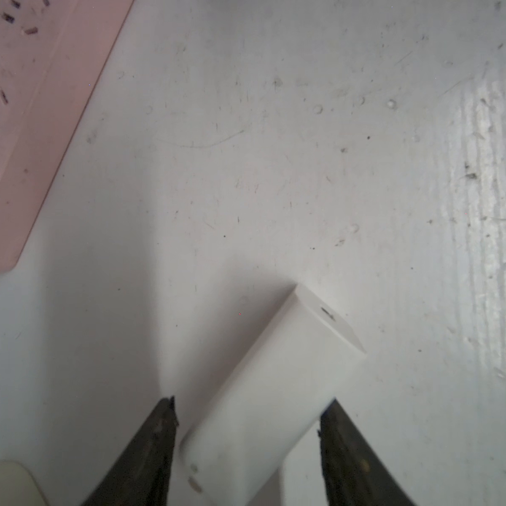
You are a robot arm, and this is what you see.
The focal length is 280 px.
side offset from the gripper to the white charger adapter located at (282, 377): Right by 12 mm.
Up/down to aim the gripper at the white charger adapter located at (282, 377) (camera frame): Up.
